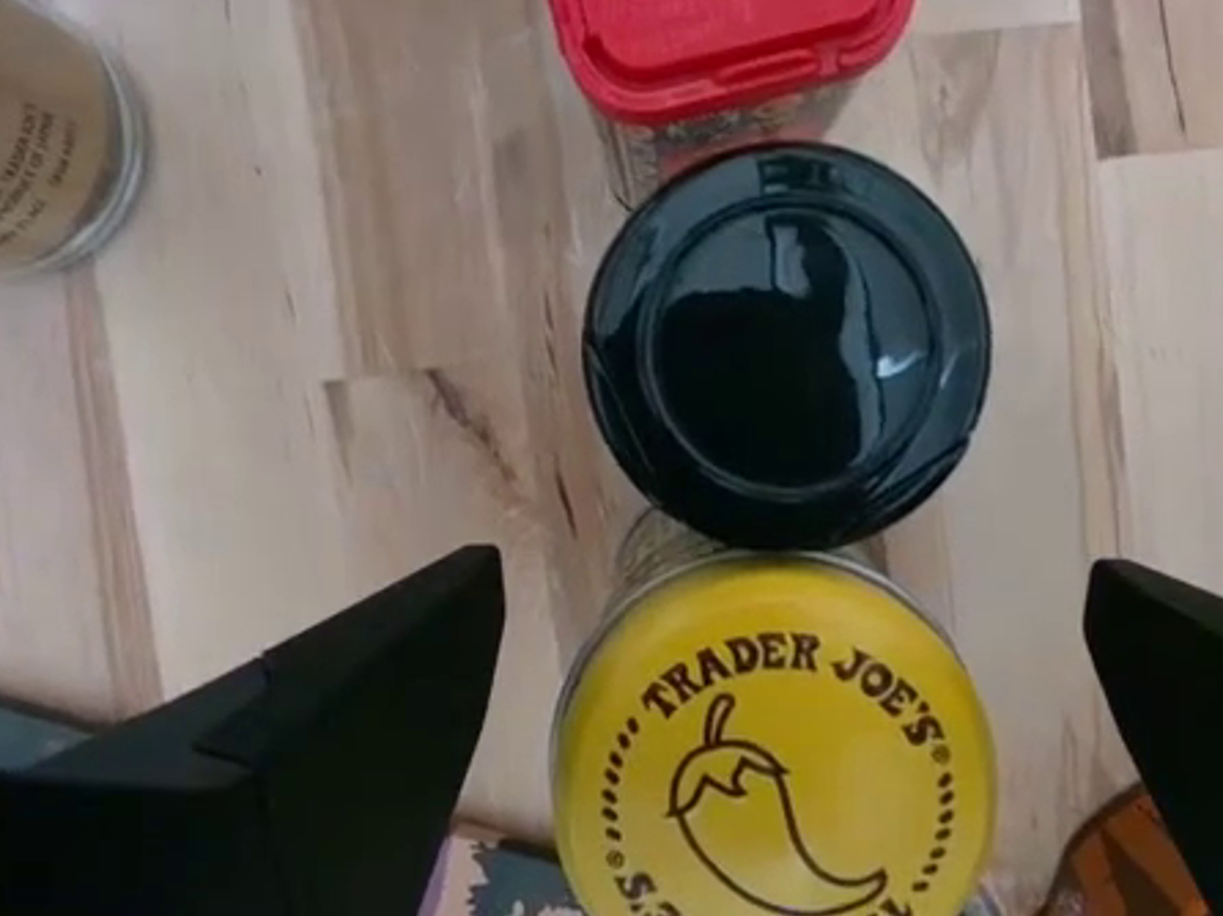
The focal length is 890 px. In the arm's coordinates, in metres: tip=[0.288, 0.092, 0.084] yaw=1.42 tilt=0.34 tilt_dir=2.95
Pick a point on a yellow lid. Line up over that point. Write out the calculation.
Yellow lid: at (777, 744)
Spot straight below the gripper: (804, 589)
Offset right in the picture ≈ -0.004 m
Offset up in the picture ≈ -0.013 m
Picture right, in the arm's axes = (cos(yaw), sin(yaw)) = (cos(1.42), sin(1.42)) = (0.150, 0.989)
Picture up, in the arm's axes = (-sin(yaw), cos(yaw)) = (-0.989, 0.150)
Move = offset right × picture right + offset up × picture up = -0.004 × (0.150, 0.989) + (-0.013) × (-0.989, 0.150) = (0.012, -0.006) m
Target = tip + move = (0.288, 0.092) + (0.012, -0.006) = (0.300, 0.086) m
Distance to move = √(0.012² + (-0.006)²) = 0.013 m
Lined up already (within 0.02 m)? 0.013 < 0.02, so yes
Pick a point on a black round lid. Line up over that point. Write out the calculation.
Black round lid: at (788, 338)
Spot straight below the gripper: (804, 589)
Offset right in the picture ≈ -0.004 m
Offset up in the picture ≈ 0.030 m
Picture right, in the arm's axes = (cos(yaw), sin(yaw)) = (cos(1.42), sin(1.42)) = (0.150, 0.989)
Picture up, in the arm's axes = (-sin(yaw), cos(yaw)) = (-0.989, 0.150)
Move = offset right × picture right + offset up × picture up = -0.004 × (0.150, 0.989) + 0.030 × (-0.989, 0.150) = (-0.030, 0.001) m
Target = tip + move = (0.288, 0.092) + (-0.030, 0.001) = (0.258, 0.093) m
Distance to move = √((-0.030)² + 0.001²) = 0.030 m
Lined up already (within 0.02 m)? 0.030 ≥ 0.02, so no
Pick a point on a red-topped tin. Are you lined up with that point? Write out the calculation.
Red-topped tin: at (722, 34)
Spot straight below the gripper: (804, 589)
Offset right in the picture ≈ -0.010 m
Offset up in the picture ≈ 0.071 m
Picture right, in the arm's axes = (cos(yaw), sin(yaw)) = (cos(1.42), sin(1.42)) = (0.150, 0.989)
Picture up, in the arm's axes = (-sin(yaw), cos(yaw)) = (-0.989, 0.150)
Move = offset right × picture right + offset up × picture up = -0.010 × (0.150, 0.989) + 0.071 × (-0.989, 0.150) = (-0.072, 0.001) m
Target = tip + move = (0.288, 0.092) + (-0.072, 0.001) = (0.216, 0.093) m
Distance to move = √((-0.072)² + 0.001²) = 0.072 m
Lined up (within 0.02 m)? 0.072 ≥ 0.02, so no
